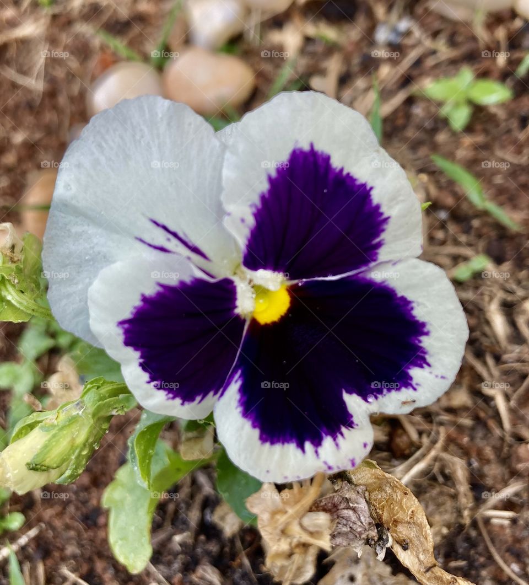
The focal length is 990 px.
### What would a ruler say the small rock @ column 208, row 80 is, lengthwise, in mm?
Somewhere around 20 mm.

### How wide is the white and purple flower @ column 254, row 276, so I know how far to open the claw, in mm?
61 mm wide.

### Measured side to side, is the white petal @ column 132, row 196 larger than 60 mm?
no

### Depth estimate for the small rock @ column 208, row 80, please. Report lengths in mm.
Roughly 209 mm.

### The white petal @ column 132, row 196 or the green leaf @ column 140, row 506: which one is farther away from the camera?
The green leaf is more distant.

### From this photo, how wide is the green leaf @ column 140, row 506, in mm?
roughly 9 mm

